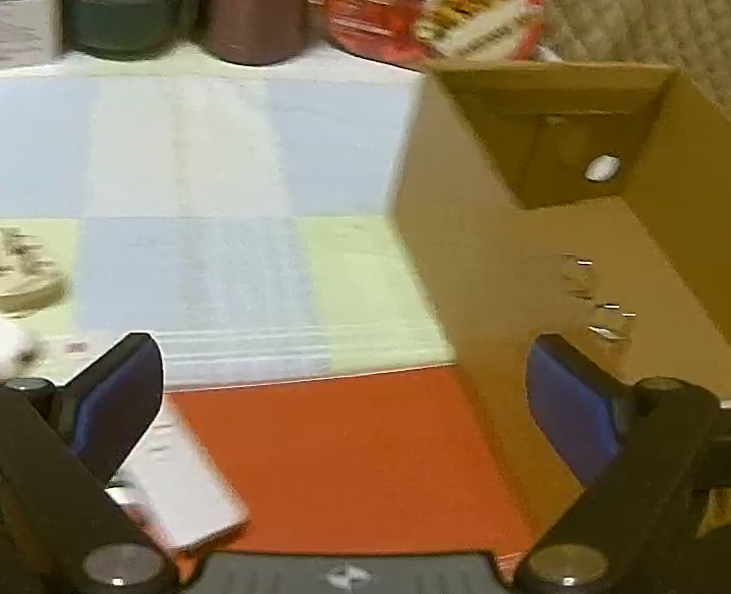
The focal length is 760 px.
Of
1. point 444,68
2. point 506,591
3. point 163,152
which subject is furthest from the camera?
point 163,152

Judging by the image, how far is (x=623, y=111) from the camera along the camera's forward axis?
0.537m

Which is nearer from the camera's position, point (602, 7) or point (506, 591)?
point (506, 591)

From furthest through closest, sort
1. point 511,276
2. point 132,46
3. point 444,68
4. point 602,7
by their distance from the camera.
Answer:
point 602,7
point 132,46
point 444,68
point 511,276

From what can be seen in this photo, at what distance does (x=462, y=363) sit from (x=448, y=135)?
13.7 centimetres

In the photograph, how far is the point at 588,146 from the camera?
0.558m

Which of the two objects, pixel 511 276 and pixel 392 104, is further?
pixel 392 104

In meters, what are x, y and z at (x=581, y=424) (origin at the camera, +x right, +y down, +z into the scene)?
(0.035, 0.021, 0.119)

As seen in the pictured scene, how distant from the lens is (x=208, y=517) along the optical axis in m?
0.354

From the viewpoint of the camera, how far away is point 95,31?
0.598m

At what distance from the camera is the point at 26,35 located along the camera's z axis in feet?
1.869

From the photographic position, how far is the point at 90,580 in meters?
0.062

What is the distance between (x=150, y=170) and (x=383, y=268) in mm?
185

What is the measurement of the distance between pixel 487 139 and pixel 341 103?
6.89 inches

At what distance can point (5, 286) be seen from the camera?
1.370 ft

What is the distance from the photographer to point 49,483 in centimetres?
7.7

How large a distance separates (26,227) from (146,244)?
8.4 cm

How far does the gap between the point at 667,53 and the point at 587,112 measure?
423 millimetres

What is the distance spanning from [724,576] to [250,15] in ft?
2.110

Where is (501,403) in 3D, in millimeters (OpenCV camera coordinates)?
(75, 61, 419)

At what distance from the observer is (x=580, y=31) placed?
0.792m

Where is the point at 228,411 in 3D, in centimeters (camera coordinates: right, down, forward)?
(-7.6, 6.5, 42.0)
